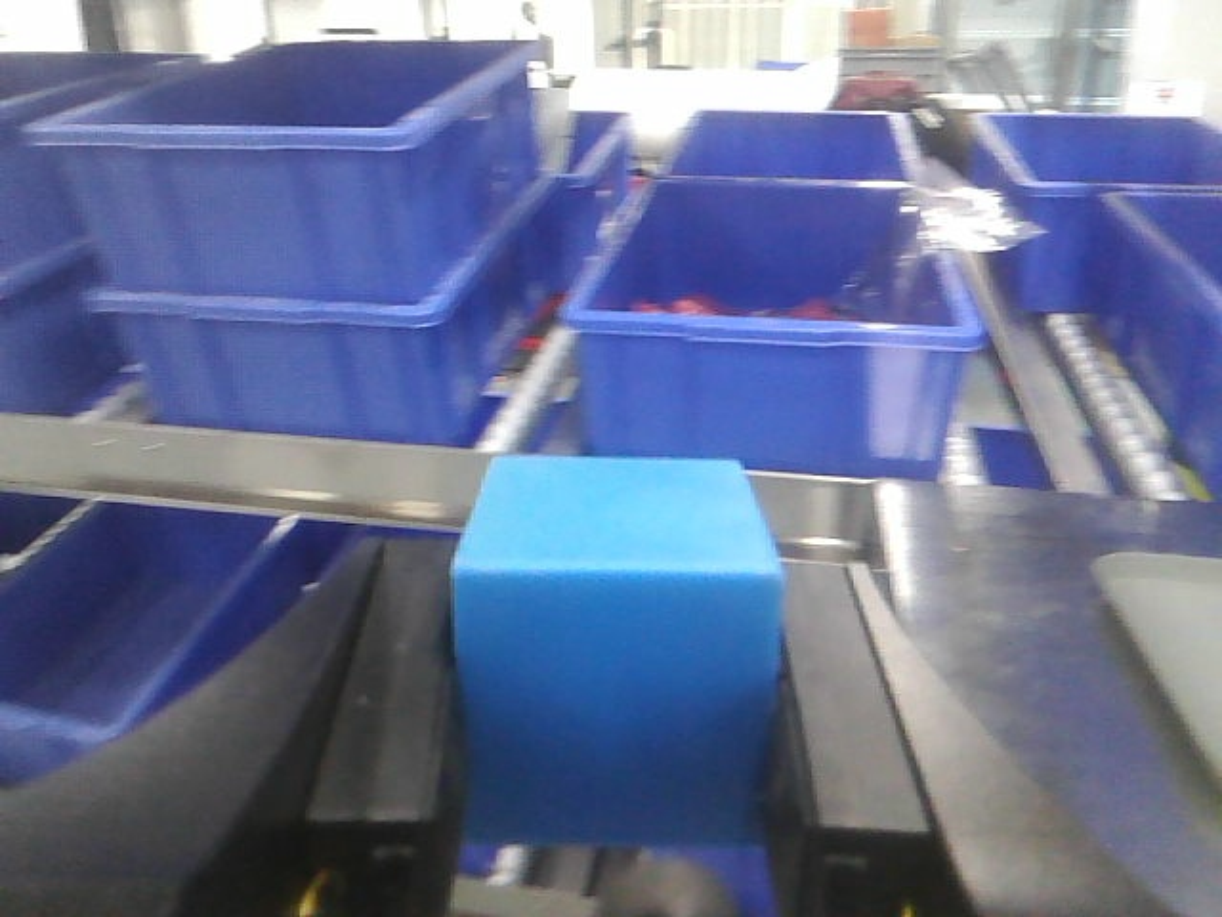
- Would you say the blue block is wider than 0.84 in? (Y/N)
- Y
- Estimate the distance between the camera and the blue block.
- 3.8 in
